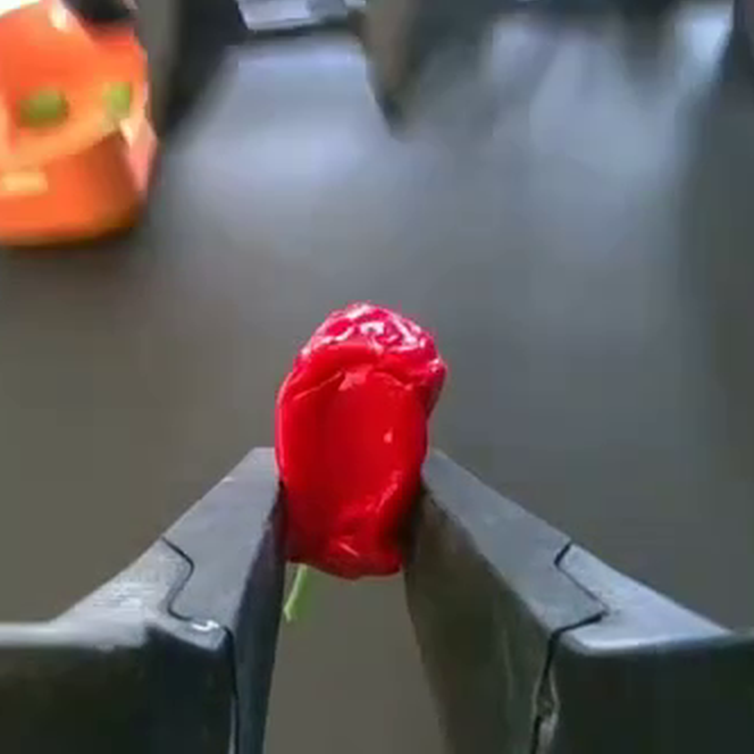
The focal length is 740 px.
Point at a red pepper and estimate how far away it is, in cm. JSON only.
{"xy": [369, 375], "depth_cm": 8.6}
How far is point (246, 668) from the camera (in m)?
0.068
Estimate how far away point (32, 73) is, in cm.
58.2
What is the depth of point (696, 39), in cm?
47.1
